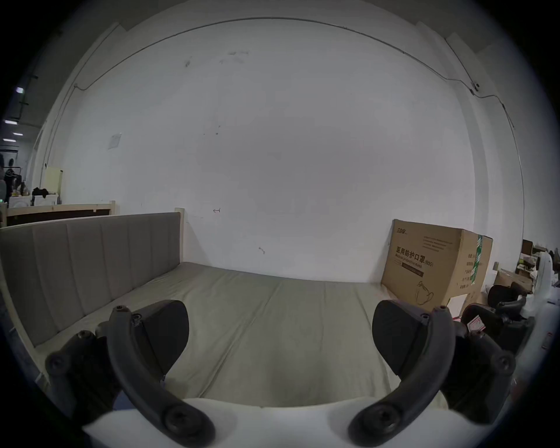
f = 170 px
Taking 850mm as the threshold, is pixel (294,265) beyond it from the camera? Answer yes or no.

Yes.

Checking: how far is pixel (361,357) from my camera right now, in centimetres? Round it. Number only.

39

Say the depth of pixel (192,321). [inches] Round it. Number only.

19

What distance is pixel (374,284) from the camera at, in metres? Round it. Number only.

1.03

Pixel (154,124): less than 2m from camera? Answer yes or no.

Yes.

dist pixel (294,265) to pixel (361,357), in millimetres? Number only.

730

